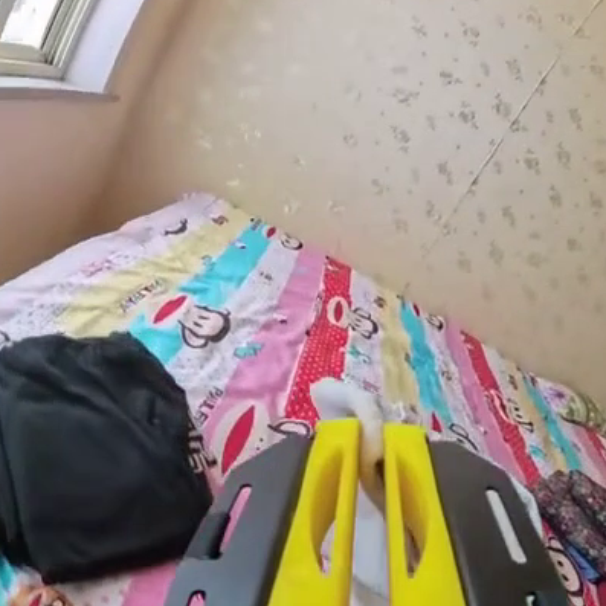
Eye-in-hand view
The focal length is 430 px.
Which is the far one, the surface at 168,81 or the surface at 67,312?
The surface at 168,81.

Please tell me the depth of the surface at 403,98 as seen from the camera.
157 centimetres.

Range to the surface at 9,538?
34 centimetres.

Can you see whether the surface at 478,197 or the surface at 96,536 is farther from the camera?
The surface at 478,197.

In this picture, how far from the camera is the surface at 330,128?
165 centimetres.

